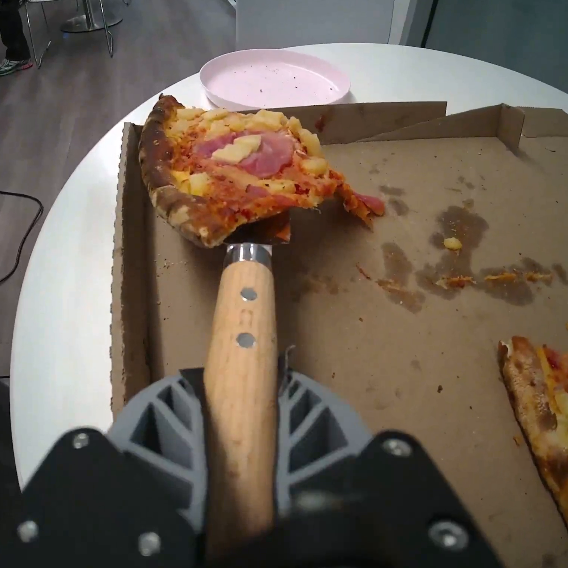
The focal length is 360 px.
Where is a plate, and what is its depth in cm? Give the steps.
Location: (243, 79)
Edge pixels: (201, 81), (347, 75)
Size in pixels = sqrt((347 - 201)^2 + (81 - 75)^2) = 146 px
Actual size ≈ 18.9 cm
Depth = focal length * actual size / size in pixels = 360 * 18.9 / 146 = 46.6 cm
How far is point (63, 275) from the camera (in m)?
0.260
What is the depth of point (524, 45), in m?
0.733
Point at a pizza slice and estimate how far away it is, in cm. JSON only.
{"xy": [220, 169], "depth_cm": 20.0}
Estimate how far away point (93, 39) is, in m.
2.786
